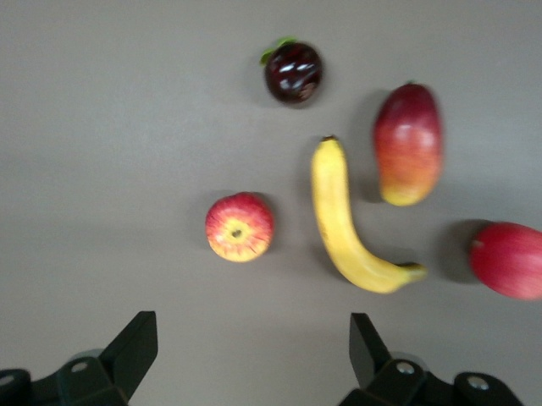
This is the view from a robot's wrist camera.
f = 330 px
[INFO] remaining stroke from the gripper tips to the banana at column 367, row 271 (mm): 189
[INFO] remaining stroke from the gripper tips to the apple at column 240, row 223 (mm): 166
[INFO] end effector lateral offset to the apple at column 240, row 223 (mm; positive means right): -23
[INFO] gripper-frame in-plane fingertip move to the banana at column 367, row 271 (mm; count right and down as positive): (+112, +24)
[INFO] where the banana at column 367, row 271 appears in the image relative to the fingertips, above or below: above
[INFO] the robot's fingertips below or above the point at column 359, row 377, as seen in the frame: above
